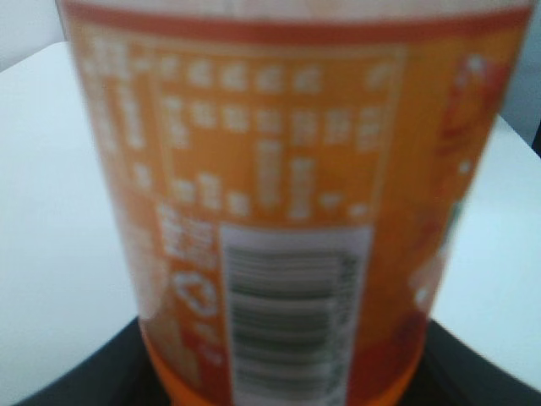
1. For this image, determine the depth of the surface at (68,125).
14.6 in
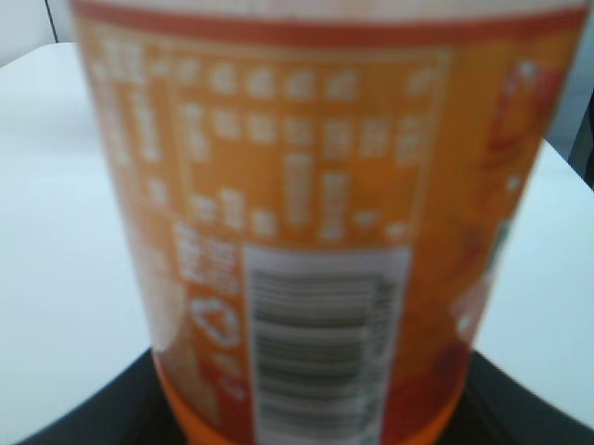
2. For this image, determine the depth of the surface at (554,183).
12.5 in
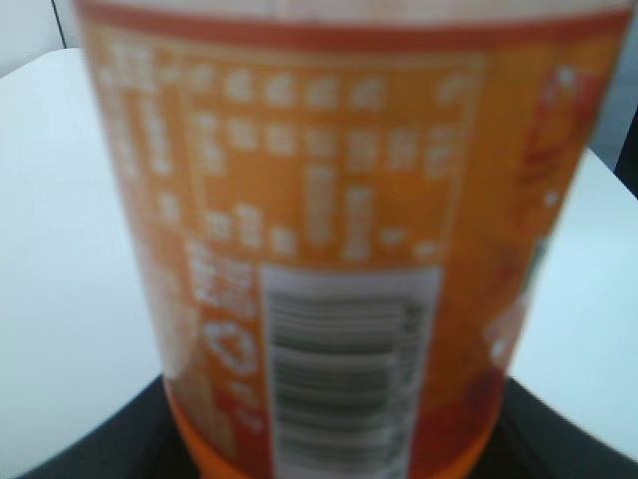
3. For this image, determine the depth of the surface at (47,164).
13.7 in
